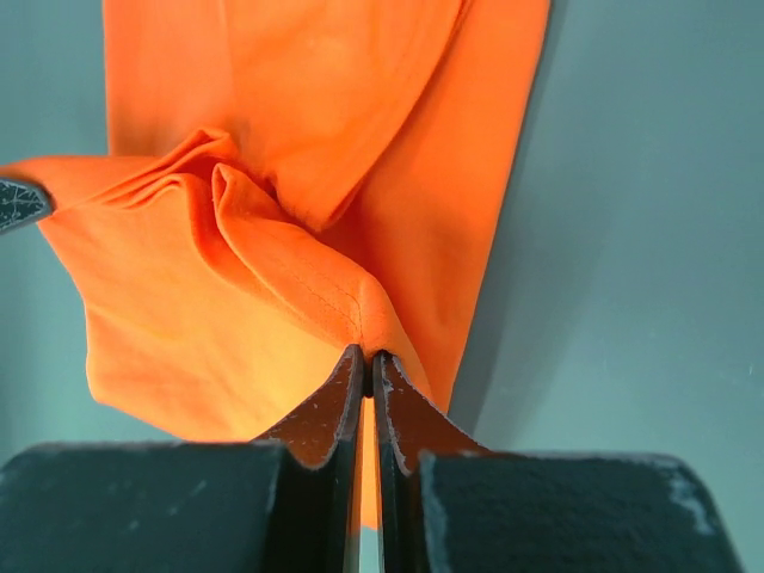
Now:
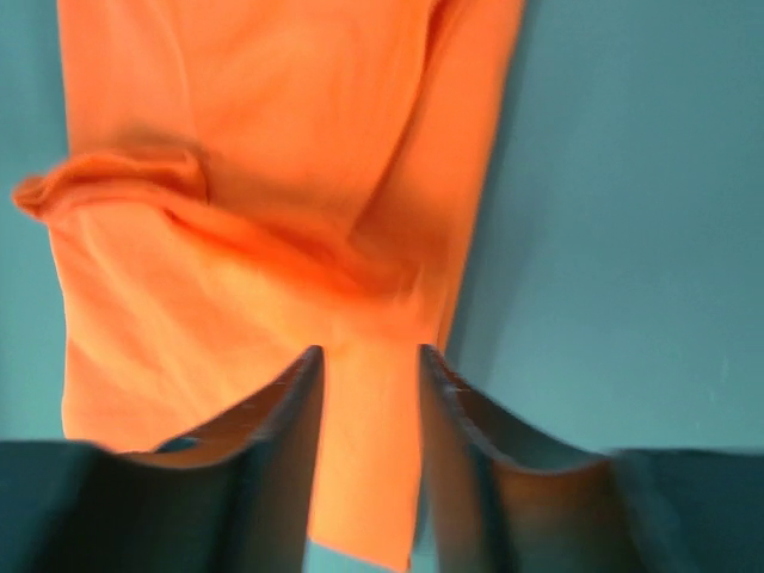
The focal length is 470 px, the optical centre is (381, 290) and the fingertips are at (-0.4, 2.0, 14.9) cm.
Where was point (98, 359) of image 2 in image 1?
[121, 327]
